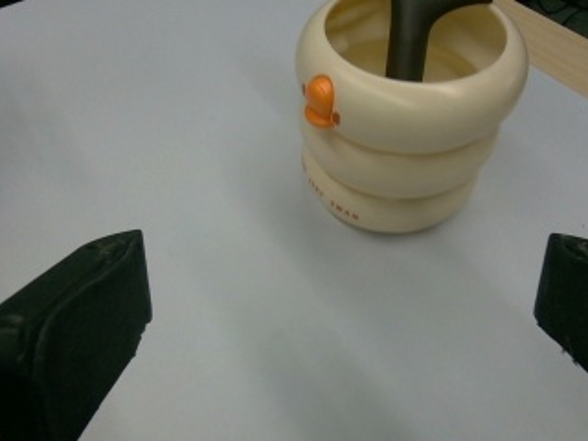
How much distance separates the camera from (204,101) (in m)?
0.301

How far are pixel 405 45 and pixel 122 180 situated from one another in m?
0.191

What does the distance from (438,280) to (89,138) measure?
0.827ft

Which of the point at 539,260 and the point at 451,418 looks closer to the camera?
the point at 451,418

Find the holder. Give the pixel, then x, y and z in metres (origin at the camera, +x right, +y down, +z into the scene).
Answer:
[407, 120], at (0.044, -0.039, 0.153)

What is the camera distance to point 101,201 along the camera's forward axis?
256 millimetres

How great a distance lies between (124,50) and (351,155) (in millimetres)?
261

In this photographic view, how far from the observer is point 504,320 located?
7.70 inches

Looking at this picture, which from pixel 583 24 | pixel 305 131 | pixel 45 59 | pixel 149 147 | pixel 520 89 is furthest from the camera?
pixel 583 24

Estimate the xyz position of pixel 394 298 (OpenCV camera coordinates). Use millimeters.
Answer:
(52, 41, 206)

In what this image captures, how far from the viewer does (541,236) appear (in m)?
0.219

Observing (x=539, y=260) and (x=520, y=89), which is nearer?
(x=520, y=89)

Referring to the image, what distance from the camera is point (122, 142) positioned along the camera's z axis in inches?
11.15

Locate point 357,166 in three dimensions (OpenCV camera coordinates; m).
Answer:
(0.029, -0.025, 0.184)

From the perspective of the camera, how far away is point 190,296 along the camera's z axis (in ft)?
0.707

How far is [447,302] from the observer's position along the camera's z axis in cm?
20.3

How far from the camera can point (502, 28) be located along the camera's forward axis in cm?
16.9

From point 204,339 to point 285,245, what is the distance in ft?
0.217
